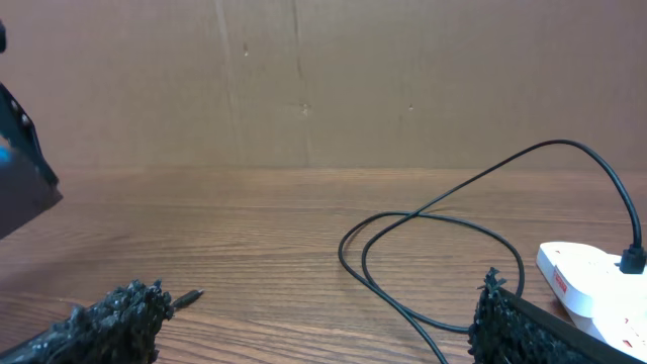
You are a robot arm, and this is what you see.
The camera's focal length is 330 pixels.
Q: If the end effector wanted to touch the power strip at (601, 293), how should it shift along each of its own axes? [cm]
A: Right 21.9 centimeters / down 11.5 centimeters / forward 12.5 centimeters
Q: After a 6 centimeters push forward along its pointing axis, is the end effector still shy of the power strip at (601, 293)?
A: Yes
